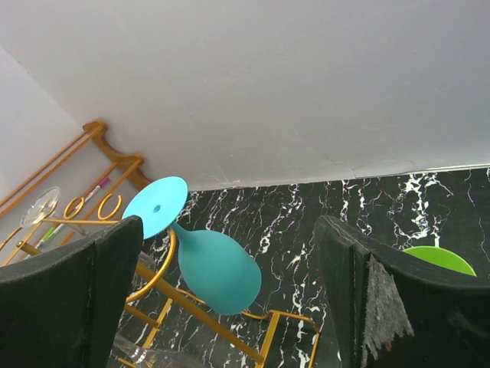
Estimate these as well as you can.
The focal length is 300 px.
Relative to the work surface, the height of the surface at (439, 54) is 220 mm.
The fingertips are 388 mm off the work surface.
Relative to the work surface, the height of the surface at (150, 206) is 339 mm.
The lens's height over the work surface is 483 mm.
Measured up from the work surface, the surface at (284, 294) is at 0 mm.
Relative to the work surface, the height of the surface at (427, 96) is 150 mm.
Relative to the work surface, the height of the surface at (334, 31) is 304 mm.
